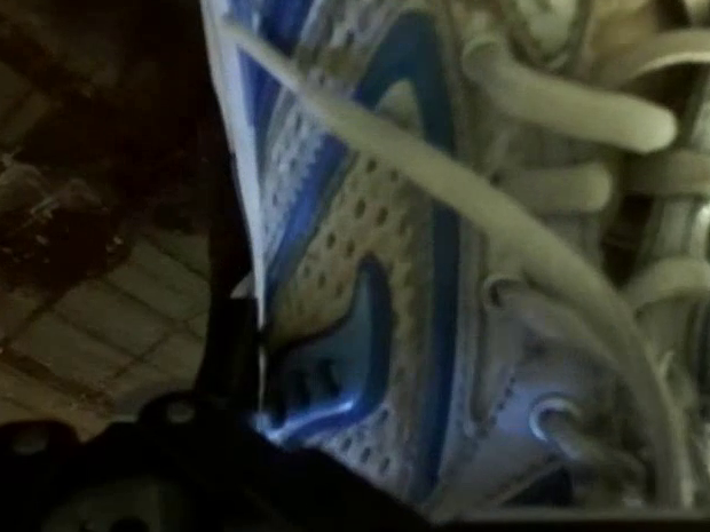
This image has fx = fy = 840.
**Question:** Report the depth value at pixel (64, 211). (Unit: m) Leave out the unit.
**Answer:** 0.187

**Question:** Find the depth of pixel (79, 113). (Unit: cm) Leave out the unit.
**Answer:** 17.2

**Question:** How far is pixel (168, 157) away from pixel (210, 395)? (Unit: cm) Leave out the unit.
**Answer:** 7.7

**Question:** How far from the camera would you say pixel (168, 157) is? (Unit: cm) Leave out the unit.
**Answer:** 18.3

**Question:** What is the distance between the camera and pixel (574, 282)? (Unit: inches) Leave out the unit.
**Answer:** 4.5

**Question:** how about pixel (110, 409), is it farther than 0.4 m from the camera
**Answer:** no

